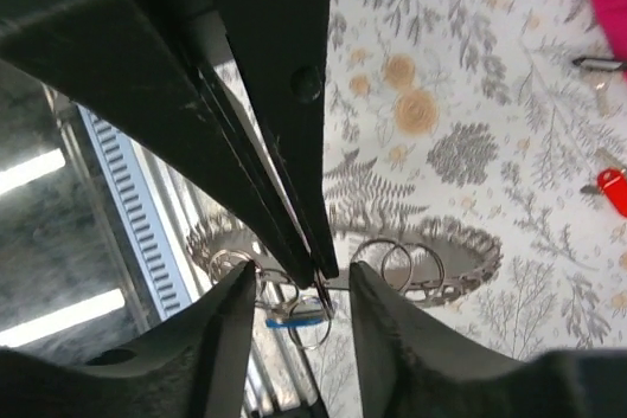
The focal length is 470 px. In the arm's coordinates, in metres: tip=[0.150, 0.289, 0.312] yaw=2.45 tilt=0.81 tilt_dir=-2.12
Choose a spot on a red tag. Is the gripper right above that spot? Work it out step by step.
Red tag: pixel (615, 186)
Where the gripper would land: (303, 268)
Gap right in the image ≈ 0.233 m
Gap up in the image ≈ 0.020 m
Image right, in the arm's axes = (cos(yaw), sin(yaw)) = (cos(2.45), sin(2.45)) = (-0.770, 0.638)
Image up, in the arm's axes = (-sin(yaw), cos(yaw)) = (-0.638, -0.770)
Move = gap right × image right + gap up × image up = 0.233 × (-0.770, 0.638) + 0.020 × (-0.638, -0.770) = (-0.192, 0.133) m
New position = tip + move = (0.150, 0.289) + (-0.192, 0.133) = (-0.042, 0.422) m
Length of the move = √((-0.192)² + 0.133²) = 0.234 m
Lined up (within 0.02 m)? 0.234 ≥ 0.02, so no
